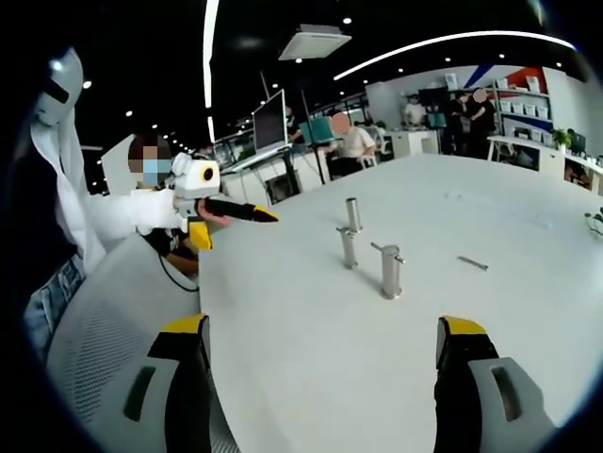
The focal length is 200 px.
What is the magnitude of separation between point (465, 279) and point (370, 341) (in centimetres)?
14.6

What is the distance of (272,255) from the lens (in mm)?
375

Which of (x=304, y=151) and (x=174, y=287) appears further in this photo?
(x=304, y=151)

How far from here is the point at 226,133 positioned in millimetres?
4233

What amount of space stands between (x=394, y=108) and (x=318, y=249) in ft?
17.893

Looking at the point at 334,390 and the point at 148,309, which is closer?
the point at 334,390

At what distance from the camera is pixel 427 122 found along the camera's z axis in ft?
10.387

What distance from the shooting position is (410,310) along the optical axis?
19.1 centimetres

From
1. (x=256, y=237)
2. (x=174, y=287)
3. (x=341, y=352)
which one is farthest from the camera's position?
(x=256, y=237)

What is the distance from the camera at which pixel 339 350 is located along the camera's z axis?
0.174m

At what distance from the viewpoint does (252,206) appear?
347 mm

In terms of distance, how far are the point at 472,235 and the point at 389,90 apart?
5.556 metres

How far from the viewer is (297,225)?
473 mm

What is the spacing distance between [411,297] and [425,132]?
150.47 inches

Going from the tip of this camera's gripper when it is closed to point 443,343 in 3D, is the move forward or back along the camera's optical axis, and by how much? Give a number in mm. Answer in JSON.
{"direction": "back", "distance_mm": 57}

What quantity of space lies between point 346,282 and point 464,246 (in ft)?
0.649

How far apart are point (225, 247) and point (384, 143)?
3589 mm

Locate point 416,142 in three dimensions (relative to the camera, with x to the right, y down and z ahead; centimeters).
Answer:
(179.7, -153.6, 288.4)

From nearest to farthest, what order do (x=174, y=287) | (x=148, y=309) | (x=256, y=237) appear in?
(x=148, y=309), (x=174, y=287), (x=256, y=237)

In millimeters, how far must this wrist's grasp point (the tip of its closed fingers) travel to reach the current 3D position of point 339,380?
78

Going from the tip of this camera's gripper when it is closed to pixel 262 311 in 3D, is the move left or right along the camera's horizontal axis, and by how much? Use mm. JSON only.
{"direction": "left", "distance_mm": 71}

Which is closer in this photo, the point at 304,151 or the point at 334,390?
the point at 334,390

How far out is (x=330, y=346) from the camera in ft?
0.592

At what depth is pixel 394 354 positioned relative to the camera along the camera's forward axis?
0.500ft

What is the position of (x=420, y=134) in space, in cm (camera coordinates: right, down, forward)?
(190.8, -170.7, 288.1)

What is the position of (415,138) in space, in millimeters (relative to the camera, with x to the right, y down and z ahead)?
(1769, -1590, 2849)

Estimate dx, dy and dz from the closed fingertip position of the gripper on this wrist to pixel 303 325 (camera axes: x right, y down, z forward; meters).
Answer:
(-0.014, 0.047, 0.089)
